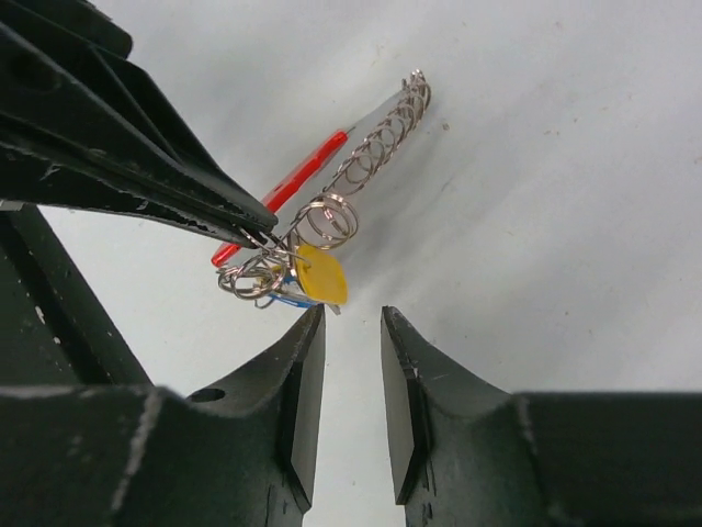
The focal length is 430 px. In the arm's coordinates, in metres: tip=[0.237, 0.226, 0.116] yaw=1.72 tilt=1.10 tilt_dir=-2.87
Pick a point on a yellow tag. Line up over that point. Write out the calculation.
Yellow tag: pixel (319, 275)
Spot straight below the gripper: (397, 329)
Gap right in the image ≈ -0.017 m
Gap up in the image ≈ 0.018 m
Image right, in the arm's axes = (cos(yaw), sin(yaw)) = (cos(1.72), sin(1.72)) = (-0.149, 0.989)
Image up, in the arm's axes = (-sin(yaw), cos(yaw)) = (-0.989, -0.149)
Move = gap right * image right + gap up * image up = -0.017 * (-0.149, 0.989) + 0.018 * (-0.989, -0.149) = (-0.015, -0.019) m
Goal = tip + move = (0.237, 0.226) + (-0.015, -0.019) = (0.222, 0.207) m
Distance to move = sqrt((-0.015)^2 + (-0.019)^2) = 0.024 m
Lined up before moving (within 0.02 m)? 0.024 >= 0.02, so no
